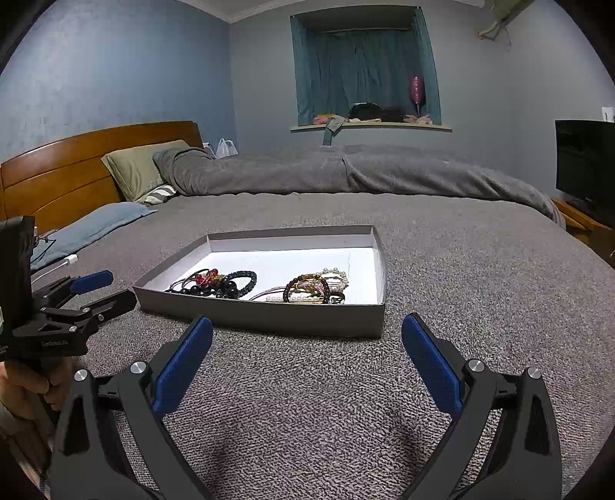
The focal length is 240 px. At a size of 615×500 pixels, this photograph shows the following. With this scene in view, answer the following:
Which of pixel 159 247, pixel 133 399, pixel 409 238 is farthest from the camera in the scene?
pixel 159 247

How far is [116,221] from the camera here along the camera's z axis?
0.74 m

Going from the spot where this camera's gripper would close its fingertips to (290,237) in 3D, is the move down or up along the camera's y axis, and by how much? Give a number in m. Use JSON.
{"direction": "up", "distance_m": 0.060}

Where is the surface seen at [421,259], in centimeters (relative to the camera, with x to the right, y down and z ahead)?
(16.1, 0.9, 29.8)

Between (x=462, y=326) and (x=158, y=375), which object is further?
(x=462, y=326)

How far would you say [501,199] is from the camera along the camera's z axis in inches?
21.02

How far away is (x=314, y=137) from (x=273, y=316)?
7.695 ft

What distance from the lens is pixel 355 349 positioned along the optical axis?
0.17m

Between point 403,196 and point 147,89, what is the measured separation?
1939 millimetres

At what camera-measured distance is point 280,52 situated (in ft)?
6.06

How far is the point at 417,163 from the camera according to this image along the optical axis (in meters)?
0.68

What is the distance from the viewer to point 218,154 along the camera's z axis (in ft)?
6.78

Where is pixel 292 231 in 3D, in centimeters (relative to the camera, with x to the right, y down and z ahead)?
(-1.8, -3.3, 36.8)

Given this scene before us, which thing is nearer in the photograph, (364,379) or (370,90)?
(364,379)

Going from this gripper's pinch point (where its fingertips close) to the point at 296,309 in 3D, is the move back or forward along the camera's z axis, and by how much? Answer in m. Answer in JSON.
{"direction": "forward", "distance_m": 0.058}

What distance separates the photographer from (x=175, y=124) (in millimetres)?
1499

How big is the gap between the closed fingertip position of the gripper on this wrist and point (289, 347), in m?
0.07

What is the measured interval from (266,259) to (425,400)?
286 millimetres

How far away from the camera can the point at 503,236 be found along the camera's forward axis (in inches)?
12.87

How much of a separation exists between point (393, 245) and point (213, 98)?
2.42m

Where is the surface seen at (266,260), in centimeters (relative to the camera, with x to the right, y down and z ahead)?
(-5.6, 1.1, 35.4)

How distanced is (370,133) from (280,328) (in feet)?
7.54

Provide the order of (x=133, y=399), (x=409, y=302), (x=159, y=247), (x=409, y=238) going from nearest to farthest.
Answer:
(x=133, y=399)
(x=409, y=302)
(x=409, y=238)
(x=159, y=247)

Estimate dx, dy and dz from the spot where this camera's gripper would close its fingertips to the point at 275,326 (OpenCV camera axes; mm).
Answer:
(-26, 28, 71)

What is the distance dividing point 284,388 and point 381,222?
1.260 feet

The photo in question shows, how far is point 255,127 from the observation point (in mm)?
2306

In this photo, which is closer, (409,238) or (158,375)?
(158,375)
